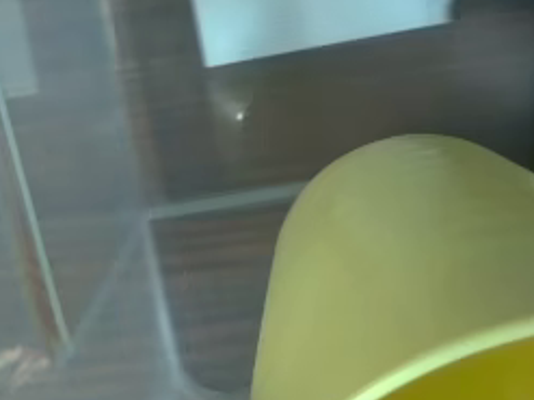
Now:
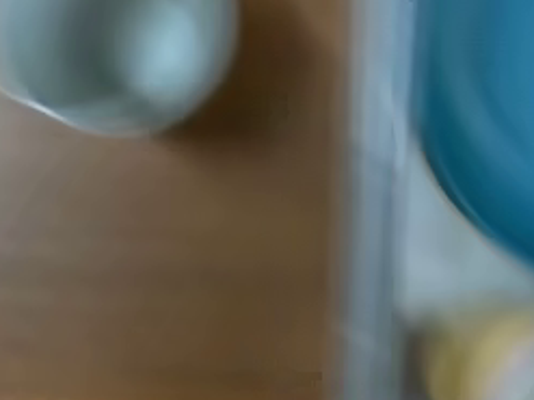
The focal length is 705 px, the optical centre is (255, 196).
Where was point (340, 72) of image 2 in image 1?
out of view
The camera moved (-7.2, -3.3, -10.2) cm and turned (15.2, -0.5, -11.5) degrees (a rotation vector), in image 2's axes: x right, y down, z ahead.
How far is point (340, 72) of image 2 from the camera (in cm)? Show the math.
Match in image 1: out of view, so can't triangulate
Depth by eye ~ 30.5 cm
